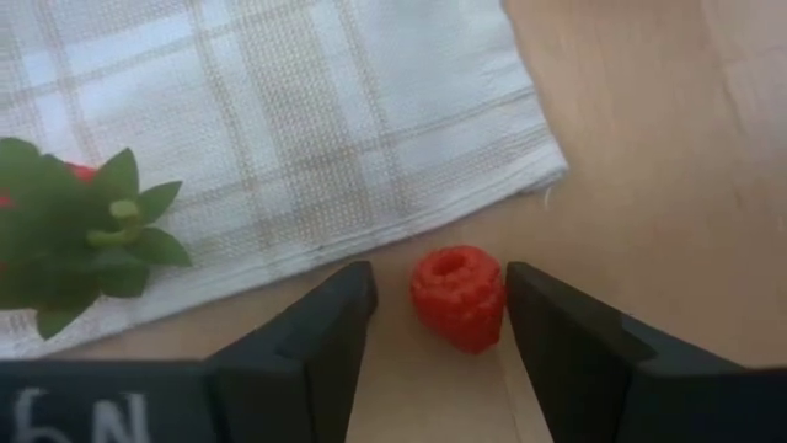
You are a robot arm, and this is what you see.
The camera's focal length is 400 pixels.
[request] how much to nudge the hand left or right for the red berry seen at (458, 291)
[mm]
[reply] That's 5 millimetres right.
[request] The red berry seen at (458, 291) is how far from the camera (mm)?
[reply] Looks like 95 millimetres.
